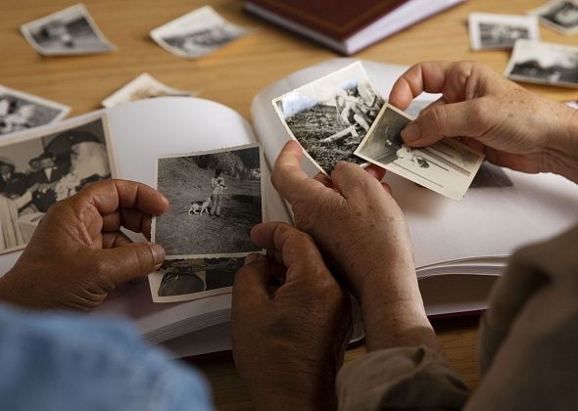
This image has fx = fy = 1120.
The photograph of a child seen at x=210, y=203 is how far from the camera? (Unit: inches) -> Approx. 32 inches.
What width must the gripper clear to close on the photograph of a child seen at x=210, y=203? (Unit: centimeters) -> Approx. 10 centimeters.
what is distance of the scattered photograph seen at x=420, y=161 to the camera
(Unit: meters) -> Approx. 0.84 meters.
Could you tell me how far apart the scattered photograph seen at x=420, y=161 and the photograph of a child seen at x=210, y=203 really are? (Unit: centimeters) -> Approx. 16 centimeters.
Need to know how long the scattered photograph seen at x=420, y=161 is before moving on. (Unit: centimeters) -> Approx. 9 centimeters.
